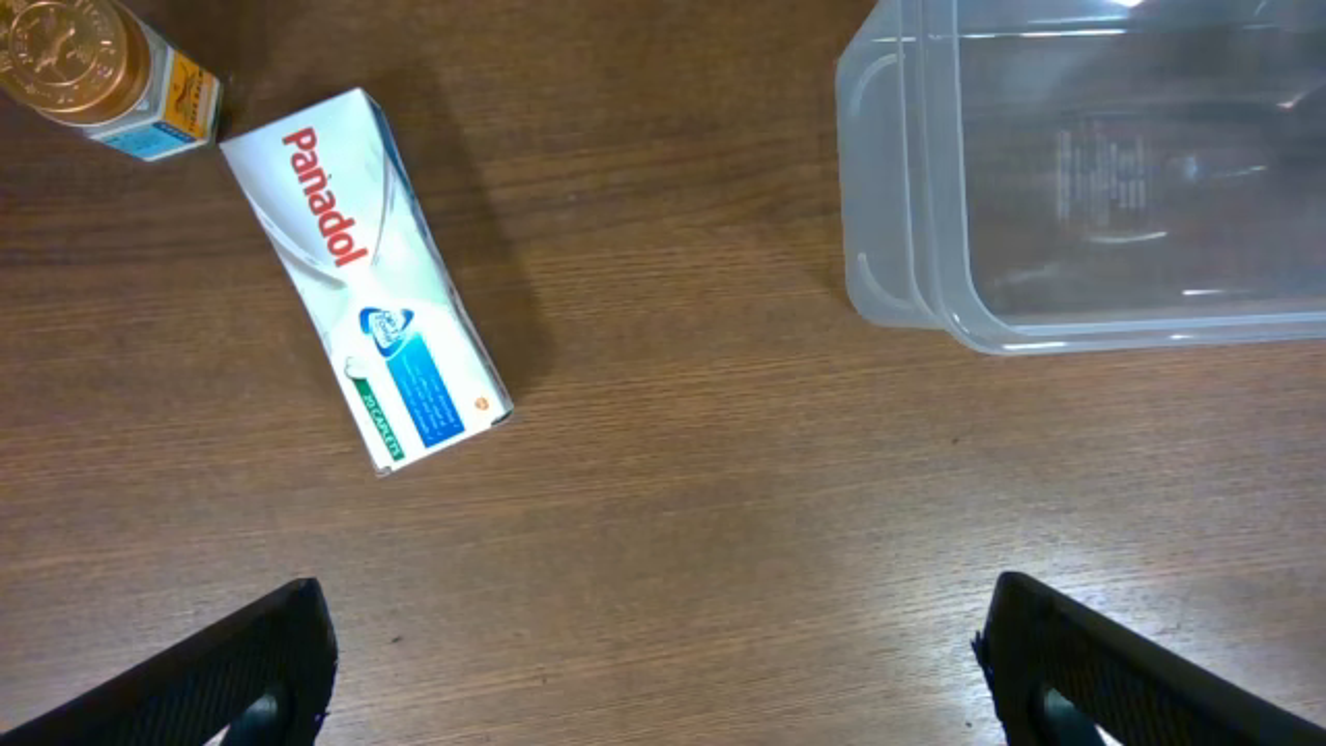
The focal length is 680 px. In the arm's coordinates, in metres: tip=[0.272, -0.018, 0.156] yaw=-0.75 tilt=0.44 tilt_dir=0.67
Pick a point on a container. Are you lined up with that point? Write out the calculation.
Container: pixel (1084, 135)
Spot straight below the gripper: (632, 452)
Offset right in the image: about 0.186 m
Offset up in the image: about 0.131 m
Image right, in the arm's axes = (cos(yaw), sin(yaw)) = (cos(-0.75), sin(-0.75)) = (0.732, -0.682)
Image up, in the arm's axes = (-sin(yaw), cos(yaw)) = (0.682, 0.732)
Move = offset right * image right + offset up * image up = 0.186 * (0.732, -0.682) + 0.131 * (0.682, 0.732) = (0.225, -0.031) m
Target = tip + move = (0.272, -0.018) + (0.225, -0.031) = (0.497, -0.049) m
Length of the move = sqrt(0.225^2 + (-0.031)^2) = 0.227 m
Lined up (within 0.02 m)? 0.227 >= 0.02, so no
